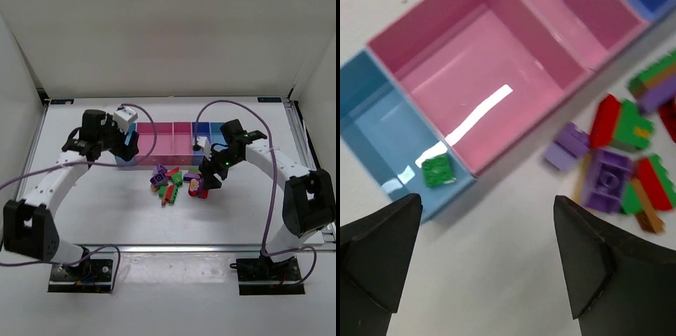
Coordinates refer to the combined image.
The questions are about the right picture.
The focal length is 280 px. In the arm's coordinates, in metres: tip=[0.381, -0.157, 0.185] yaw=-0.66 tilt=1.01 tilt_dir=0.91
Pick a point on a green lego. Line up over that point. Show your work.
Green lego: at (438, 171)
Where the gripper would land: (491, 202)
Error right in the picture ≈ -0.058 m
Error up in the picture ≈ 0.034 m
Picture right, in the arm's axes = (cos(yaw), sin(yaw)) = (cos(-0.66), sin(-0.66)) = (0.790, -0.613)
Picture up, in the arm's axes = (-sin(yaw), cos(yaw)) = (0.613, 0.790)
Move = error right * picture right + error up * picture up = -0.058 * (0.790, -0.613) + 0.034 * (0.613, 0.790) = (-0.025, 0.062) m
Target = tip + move = (0.381, -0.157) + (-0.025, 0.062) = (0.356, -0.095) m
Length of the move = sqrt((-0.025)^2 + 0.062^2) = 0.067 m
Lined up to begin with (within 0.02 m)? 0.067 >= 0.02, so no
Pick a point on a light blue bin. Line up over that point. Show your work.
Light blue bin: at (362, 98)
Where the gripper would land: (491, 202)
Error right in the picture ≈ -0.153 m
Error up in the picture ≈ 0.122 m
Picture right, in the arm's axes = (cos(yaw), sin(yaw)) = (cos(-0.66), sin(-0.66)) = (0.790, -0.613)
Picture up, in the arm's axes = (-sin(yaw), cos(yaw)) = (0.613, 0.790)
Move = error right * picture right + error up * picture up = -0.153 * (0.790, -0.613) + 0.122 * (0.613, 0.790) = (-0.046, 0.190) m
Target = tip + move = (0.381, -0.157) + (-0.046, 0.190) = (0.335, 0.033) m
Length of the move = sqrt((-0.046)^2 + 0.190^2) = 0.195 m
Lined up to begin with (within 0.02 m)? 0.195 >= 0.02, so no
